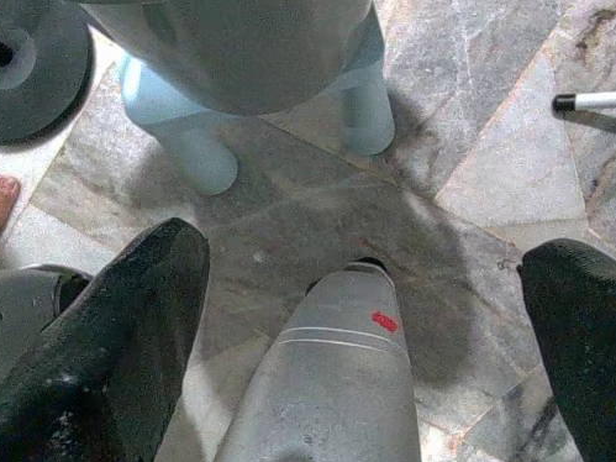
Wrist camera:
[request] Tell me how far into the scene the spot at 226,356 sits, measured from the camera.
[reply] 30.7 inches, roughly.
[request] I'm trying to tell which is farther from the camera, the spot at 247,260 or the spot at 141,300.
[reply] The spot at 247,260 is the more distant one.
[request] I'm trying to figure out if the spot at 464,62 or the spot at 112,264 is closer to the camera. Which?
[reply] The spot at 112,264, by the look of it.
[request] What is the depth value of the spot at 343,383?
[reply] The camera is 7.3 inches from the spot at 343,383.
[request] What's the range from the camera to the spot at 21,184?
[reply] Looks like 32.7 inches.
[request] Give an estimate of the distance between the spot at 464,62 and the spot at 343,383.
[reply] Somewhere around 28.3 inches.
